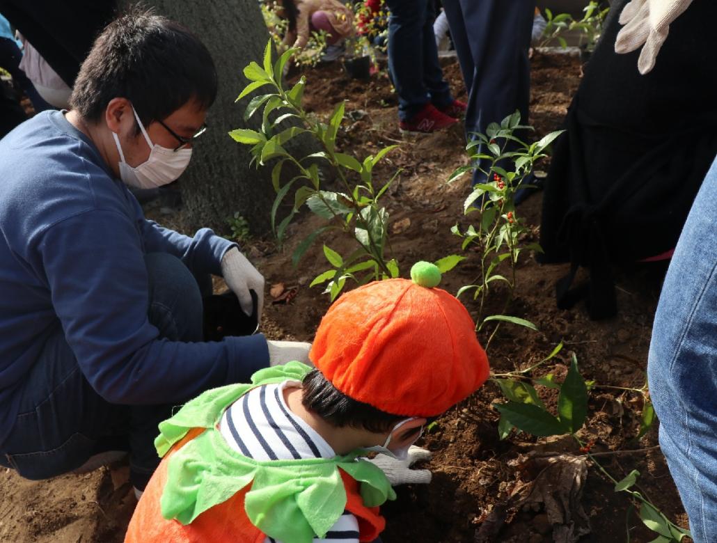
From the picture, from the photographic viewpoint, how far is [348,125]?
383 cm

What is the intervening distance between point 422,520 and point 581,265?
105 cm

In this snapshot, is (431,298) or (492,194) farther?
(492,194)

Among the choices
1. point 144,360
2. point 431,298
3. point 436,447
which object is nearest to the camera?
point 431,298

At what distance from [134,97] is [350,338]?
921 millimetres

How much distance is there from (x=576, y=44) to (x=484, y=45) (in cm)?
305

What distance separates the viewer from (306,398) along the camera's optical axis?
4.34 feet

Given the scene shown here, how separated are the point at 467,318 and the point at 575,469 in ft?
2.25

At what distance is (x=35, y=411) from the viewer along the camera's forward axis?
1742 millimetres

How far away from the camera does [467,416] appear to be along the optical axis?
2.00 metres

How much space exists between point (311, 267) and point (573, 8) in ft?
14.9

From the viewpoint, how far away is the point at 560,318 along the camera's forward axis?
7.42ft

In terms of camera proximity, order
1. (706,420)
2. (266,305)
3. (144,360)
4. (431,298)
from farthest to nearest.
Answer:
(266,305) → (144,360) → (431,298) → (706,420)

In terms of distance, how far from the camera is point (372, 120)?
155 inches

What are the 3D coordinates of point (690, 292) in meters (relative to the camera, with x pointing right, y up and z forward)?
(0.49, -0.03, 0.97)

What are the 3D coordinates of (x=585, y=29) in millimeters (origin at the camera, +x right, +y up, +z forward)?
(1307, 1391, 3795)

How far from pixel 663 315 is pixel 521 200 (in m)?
1.84

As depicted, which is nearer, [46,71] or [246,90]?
[246,90]

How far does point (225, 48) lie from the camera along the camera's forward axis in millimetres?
2994

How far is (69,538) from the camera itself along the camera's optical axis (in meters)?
2.00

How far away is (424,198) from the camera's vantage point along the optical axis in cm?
310

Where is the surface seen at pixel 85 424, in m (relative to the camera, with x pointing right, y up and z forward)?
(-0.76, -0.43, 1.85)

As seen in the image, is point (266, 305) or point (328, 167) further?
point (328, 167)
